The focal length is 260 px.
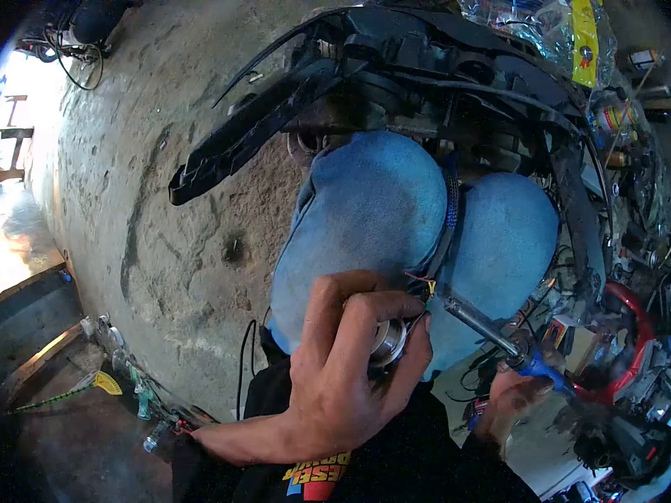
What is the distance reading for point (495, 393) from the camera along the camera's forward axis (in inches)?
9.91

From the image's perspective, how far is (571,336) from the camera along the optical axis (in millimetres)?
520

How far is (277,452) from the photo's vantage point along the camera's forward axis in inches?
6.83

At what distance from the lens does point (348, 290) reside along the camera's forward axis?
0.14m

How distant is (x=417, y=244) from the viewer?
168mm

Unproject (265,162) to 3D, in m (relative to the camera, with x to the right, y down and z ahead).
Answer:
(-0.183, -0.228, 0.619)

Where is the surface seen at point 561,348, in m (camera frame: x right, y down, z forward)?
(0.696, 0.305, 0.523)

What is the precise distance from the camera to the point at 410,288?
176mm

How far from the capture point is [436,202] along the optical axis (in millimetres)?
159

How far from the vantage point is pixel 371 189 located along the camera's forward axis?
158mm

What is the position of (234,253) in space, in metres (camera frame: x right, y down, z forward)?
(-0.283, 0.006, 0.680)

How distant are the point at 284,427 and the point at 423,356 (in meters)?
0.13

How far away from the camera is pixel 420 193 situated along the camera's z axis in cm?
15.6
